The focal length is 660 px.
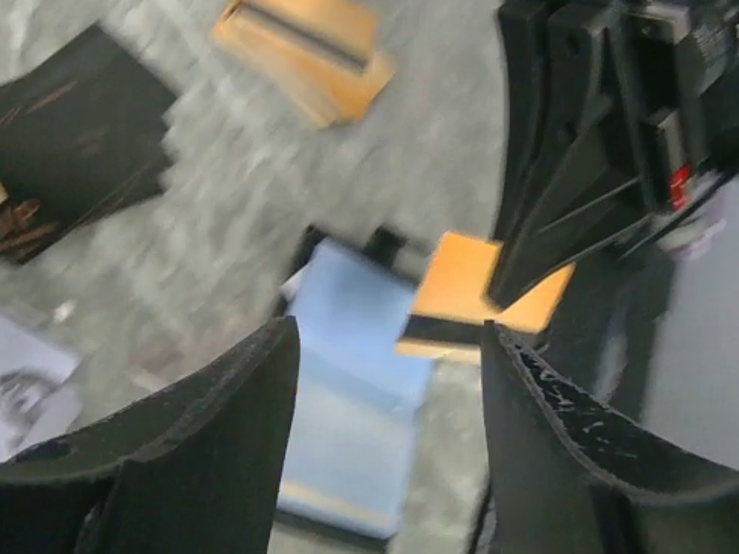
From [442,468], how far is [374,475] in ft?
0.16

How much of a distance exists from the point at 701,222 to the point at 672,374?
162 mm

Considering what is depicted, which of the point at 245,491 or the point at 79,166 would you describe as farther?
the point at 79,166

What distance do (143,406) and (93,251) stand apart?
244 millimetres

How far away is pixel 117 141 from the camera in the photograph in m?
0.33

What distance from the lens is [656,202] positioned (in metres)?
0.27

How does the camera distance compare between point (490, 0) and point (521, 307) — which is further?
point (490, 0)

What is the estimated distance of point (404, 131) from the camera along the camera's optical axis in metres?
0.44

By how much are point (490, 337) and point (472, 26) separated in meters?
0.42

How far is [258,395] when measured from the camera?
11.1 centimetres

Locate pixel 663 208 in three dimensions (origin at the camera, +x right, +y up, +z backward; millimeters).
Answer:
(126, 29, -270)

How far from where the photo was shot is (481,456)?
0.41 m

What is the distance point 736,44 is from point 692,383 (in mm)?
362

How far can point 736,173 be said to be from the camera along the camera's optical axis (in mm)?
479

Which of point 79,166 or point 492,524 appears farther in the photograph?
point 492,524

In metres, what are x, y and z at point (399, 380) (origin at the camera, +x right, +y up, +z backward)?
(0.018, -0.059, -0.380)

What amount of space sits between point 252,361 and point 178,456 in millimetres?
37

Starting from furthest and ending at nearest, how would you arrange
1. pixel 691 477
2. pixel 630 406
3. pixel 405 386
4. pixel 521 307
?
pixel 630 406, pixel 405 386, pixel 521 307, pixel 691 477

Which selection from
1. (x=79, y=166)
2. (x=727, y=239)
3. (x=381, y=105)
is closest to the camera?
(x=79, y=166)

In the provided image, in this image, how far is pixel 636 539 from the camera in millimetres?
47

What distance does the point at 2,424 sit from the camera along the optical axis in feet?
0.90

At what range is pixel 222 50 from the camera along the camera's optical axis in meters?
0.38

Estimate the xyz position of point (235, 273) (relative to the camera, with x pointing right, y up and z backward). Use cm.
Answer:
(-6.9, 0.2, -35.1)
